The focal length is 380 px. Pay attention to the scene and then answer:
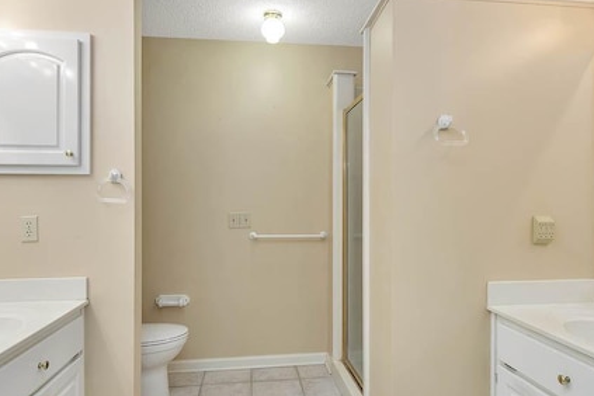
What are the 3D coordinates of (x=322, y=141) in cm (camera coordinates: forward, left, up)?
(297, -20, 44)

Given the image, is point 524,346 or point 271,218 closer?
point 524,346

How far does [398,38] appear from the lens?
165 cm

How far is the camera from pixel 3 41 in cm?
174

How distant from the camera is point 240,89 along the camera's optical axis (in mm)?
2906

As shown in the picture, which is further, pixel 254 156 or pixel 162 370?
pixel 254 156

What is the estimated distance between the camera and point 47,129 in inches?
68.6

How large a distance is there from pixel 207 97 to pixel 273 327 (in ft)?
6.04

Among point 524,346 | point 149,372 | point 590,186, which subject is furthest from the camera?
point 149,372

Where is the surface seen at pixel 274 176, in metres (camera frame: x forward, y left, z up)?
(2.92, 0.17, 0.16)

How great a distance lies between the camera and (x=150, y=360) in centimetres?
218

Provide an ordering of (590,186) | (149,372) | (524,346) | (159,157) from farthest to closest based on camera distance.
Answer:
(159,157) → (149,372) → (590,186) → (524,346)

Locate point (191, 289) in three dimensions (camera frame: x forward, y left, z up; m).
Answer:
(2.81, 0.80, -0.70)

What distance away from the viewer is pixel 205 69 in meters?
2.88

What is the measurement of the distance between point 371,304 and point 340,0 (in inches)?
71.6

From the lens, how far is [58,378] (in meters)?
1.50

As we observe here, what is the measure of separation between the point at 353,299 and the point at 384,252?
0.94 meters

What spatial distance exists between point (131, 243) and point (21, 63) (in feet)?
3.11

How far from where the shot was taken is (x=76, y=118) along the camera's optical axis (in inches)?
69.6

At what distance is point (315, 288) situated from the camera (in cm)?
294

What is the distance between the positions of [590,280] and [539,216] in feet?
1.32

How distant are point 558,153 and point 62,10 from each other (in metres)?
2.39

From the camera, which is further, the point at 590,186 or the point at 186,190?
the point at 186,190
